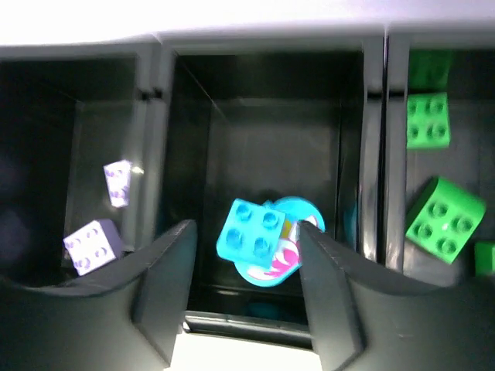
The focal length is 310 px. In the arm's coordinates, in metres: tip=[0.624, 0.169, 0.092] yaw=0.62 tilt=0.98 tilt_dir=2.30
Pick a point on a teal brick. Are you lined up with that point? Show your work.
Teal brick: at (251, 236)
Spot straight below the gripper: (253, 226)
Gap right in the picture ≈ 0.000 m
Gap up in the picture ≈ -0.006 m
Picture right, in the arm's axes = (cos(yaw), sin(yaw)) = (cos(0.62), sin(0.62)) = (0.814, 0.581)
Picture up, in the arm's axes = (-sin(yaw), cos(yaw)) = (-0.581, 0.814)
Move = gap right × picture right + gap up × picture up = 0.000 × (0.814, 0.581) + (-0.006) × (-0.581, 0.814) = (0.003, -0.005) m
New position = tip + move = (0.624, 0.169) + (0.003, -0.005) = (0.627, 0.164) m
Distance to move = √(0.003² + (-0.005)²) = 0.006 m
Lined up (within 0.02 m)? 0.006 < 0.02, so yes
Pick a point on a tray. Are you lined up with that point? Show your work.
Tray: at (373, 154)
Spot straight below the gripper: (253, 226)
Gap right in the picture ≈ 0.062 m
Gap up in the picture ≈ 0.033 m
Picture right, in the arm's axes = (cos(yaw), sin(yaw)) = (cos(0.62), sin(0.62)) = (0.814, 0.581)
Picture up, in the arm's axes = (-sin(yaw), cos(yaw)) = (-0.581, 0.814)
Move = gap right × picture right + gap up × picture up = 0.062 × (0.814, 0.581) + 0.033 × (-0.581, 0.814) = (0.031, 0.063) m
New position = tip + move = (0.624, 0.169) + (0.031, 0.063) = (0.655, 0.232) m
Distance to move = √(0.031² + 0.063²) = 0.070 m
Lined up (within 0.02 m)? 0.070 ≥ 0.02, so no
